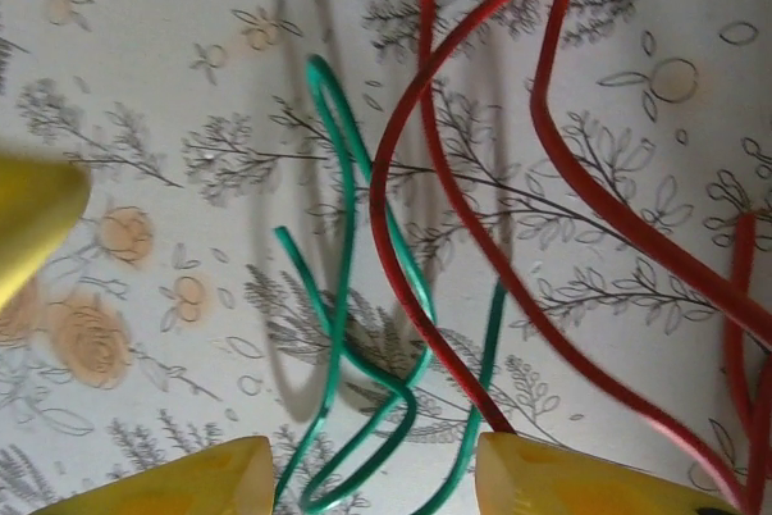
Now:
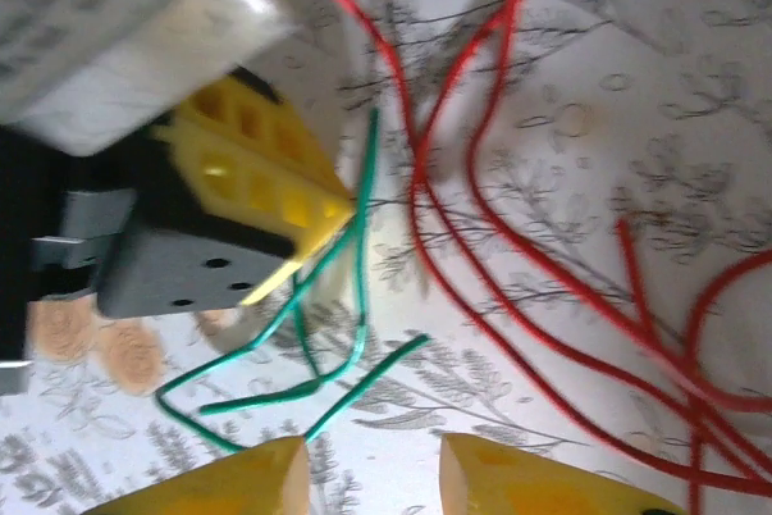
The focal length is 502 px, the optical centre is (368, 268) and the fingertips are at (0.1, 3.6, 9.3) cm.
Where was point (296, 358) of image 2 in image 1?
[298, 354]
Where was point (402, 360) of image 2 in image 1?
[430, 364]
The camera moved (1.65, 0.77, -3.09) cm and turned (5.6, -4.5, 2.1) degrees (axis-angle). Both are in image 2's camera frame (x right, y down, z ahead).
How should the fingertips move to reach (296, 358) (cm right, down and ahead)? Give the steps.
Match in image 1: (298, 354)
Lens distortion: small
Without the rotation = (298, 354) rotated by (-5.6, 4.5, -2.1) degrees = (341, 407)
Disparity in y = 407 − 358 = 49 px
Pixels from centre = 407 − 268 = 139 px
Depth = (focal length × move down − pixels from centre × move ahead) / disparity = (502 × 0.77 − 139 × (-3.09)) / 49 = (386.54 − (-429.51)) / 49 = 816.05 / 49 = 16.7 cm
Right of the camera = (x − centre x) × depth / focal length = (296 − 368) × 16.7 / 502 = -2.4 cm
Down from the camera = (y − centre y) × depth / focal length = (358 − 268) × 16.7 / 502 = 3.0 cm
From the fingertips = (right, down, depth) − fingertips = (-2.4, 3.0, 16.7) − (0.1, 3.6, 9.3) = (-2.5, -0.6, 7.4) cm
Between the fingers? no
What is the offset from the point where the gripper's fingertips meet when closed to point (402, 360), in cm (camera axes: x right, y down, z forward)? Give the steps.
Match in image 1: (430, 364)
Lens distortion: small
Without the rotation = (430, 364) rotated by (-5.6, 4.5, -2.1) degrees = (477, 414)
Disparity in x = 477 − 402 = 75 px
Pixels from centre = 477 − 368 = 109 px
Depth = (focal length × move right − pixels from centre × move ahead) / disparity = (502 × 1.65 − 109 × (-3.09)) / 75 = (828.3 − (-336.81)) / 75 = 1165.11 / 75 = 15.5 cm
Right of the camera = (x − centre x) × depth / focal length = (402 − 368) × 15.5 / 502 = 1.0 cm
Down from the camera = (y − centre y) × depth / focal length = (360 − 268) × 15.5 / 502 = 2.8 cm
From the fingertips = (right, down, depth) − fingertips = (1.0, 2.8, 15.5) − (0.1, 3.6, 9.3) = (0.9, -0.8, 6.2) cm
Between the fingers? no
